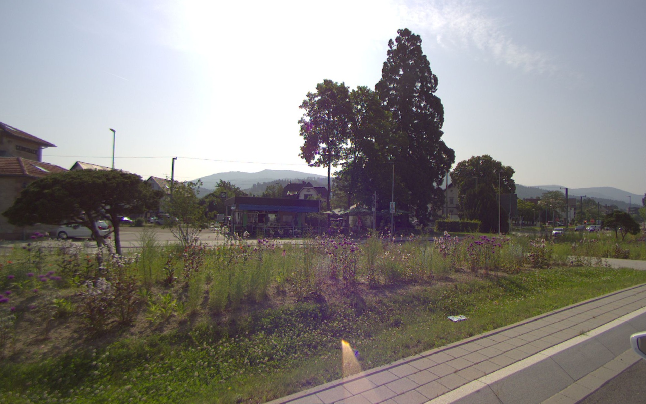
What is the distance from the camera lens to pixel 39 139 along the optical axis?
3237 cm

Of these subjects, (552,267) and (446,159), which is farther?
(446,159)

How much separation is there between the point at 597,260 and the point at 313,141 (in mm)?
27655

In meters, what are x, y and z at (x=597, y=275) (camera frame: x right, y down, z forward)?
(6.24, 1.56, 7.59)

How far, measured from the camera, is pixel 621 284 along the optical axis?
6.11 metres

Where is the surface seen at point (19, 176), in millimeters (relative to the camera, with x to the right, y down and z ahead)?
(-22108, -1932, 23936)

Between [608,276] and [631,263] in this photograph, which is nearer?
[608,276]

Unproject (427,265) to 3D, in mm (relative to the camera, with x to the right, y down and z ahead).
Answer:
(2176, 1255, 7075)

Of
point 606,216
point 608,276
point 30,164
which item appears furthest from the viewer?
point 30,164

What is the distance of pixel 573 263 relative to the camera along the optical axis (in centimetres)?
951

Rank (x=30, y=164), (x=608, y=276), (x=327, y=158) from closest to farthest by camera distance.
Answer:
1. (x=608, y=276)
2. (x=30, y=164)
3. (x=327, y=158)

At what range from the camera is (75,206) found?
6.82 meters

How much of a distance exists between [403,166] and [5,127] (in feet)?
137

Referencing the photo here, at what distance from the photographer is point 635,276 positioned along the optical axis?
22.6ft

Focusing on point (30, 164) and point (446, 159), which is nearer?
point (30, 164)

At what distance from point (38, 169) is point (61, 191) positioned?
25607 millimetres

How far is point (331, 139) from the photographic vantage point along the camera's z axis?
3698 centimetres

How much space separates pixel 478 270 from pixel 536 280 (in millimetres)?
1189

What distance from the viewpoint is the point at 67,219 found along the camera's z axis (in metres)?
6.54

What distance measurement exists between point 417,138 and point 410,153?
201 centimetres

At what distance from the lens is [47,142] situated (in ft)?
108

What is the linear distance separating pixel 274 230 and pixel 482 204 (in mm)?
36758

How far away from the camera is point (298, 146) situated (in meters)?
39.0
